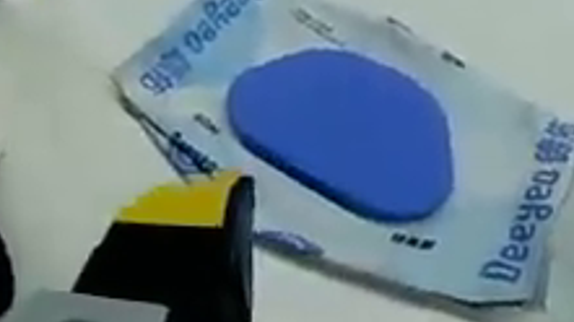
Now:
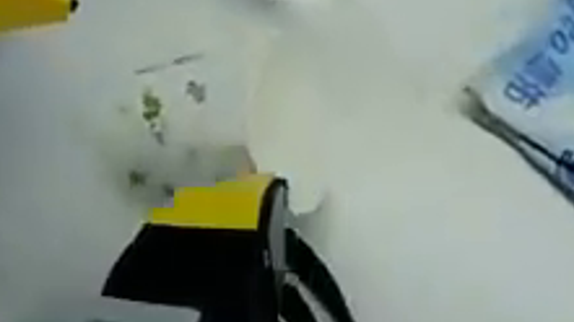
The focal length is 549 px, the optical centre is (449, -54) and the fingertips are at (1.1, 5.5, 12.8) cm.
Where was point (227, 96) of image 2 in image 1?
out of view
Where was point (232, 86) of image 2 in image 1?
out of view
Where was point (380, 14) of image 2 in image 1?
[69, 11]
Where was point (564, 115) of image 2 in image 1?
[184, 104]
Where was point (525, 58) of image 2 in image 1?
[161, 53]
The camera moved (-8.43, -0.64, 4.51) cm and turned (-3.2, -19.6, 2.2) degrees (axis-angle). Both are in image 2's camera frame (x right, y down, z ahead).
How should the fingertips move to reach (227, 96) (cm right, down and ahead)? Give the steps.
Same point in image 1: out of view, so can't triangulate
Depth by eye: about 16.3 cm
Right of the camera: about -7.2 cm
Down from the camera: about 4.9 cm
Offset = (right, down, depth) - fingertips = (-7.2, 4.9, 16.3) - (1.1, 5.5, 12.8) = (-8.3, -0.6, 3.5) cm
Between the fingers? no
